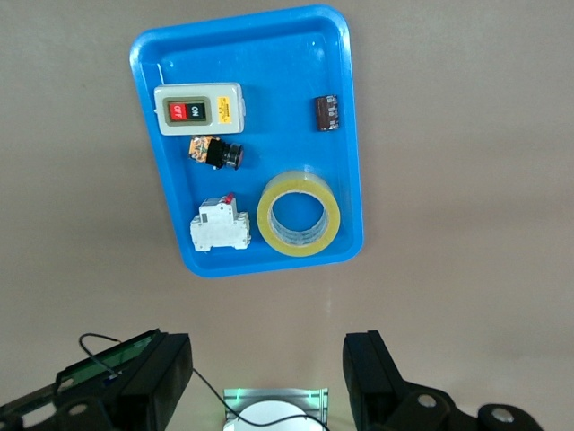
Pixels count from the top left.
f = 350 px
(1) Taking depth into account, what's the distance between the spot at [221, 215] and the spot at [81, 142]? Tell me briefly.
Solution: About 218 millimetres.
(2) Report the depth difference of the spot at [300, 388] with respect to the spot at [555, 274]. Tell me briefly.
Solution: Approximately 83 millimetres.
(3) I wonder if the spot at [221, 215] is further away from the camera than the spot at [470, 302]. (Y/N)
Solution: N
(4) Is the spot at [81, 142] nearer the camera than the spot at [371, 353], or is it the reverse? Answer in a sentence.
Solution: The closer one is the spot at [371, 353].
(5) What's the depth of the spot at [270, 49] in this frame? Answer in a sentence.
Solution: The camera is 434 millimetres from the spot at [270, 49].
(6) How far do you reckon the spot at [470, 302] is from the spot at [300, 388]? Tell me briefly.
Solution: 334 millimetres or so.
(7) Please give distance of the spot at [555, 274] from the spot at [270, 49]. Tell me briefly.
Solution: roughly 554 millimetres
